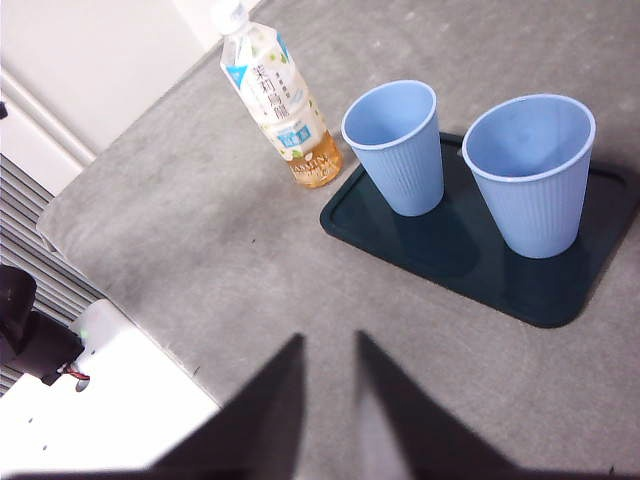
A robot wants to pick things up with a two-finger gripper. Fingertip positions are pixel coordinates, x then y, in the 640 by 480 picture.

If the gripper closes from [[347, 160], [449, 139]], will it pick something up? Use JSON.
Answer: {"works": true}

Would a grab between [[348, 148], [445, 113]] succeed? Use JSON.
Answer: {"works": true}

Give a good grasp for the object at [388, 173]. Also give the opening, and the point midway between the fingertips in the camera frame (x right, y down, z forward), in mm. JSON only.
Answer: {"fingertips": [[349, 156], [445, 116]], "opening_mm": 90, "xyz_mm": [61, -90, 400]}

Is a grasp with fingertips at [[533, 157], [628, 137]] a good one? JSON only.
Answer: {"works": true}

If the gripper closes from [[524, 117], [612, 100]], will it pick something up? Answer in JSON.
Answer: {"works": false, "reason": "slips"}

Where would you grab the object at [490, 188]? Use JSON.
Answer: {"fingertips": [[461, 188], [601, 184]]}

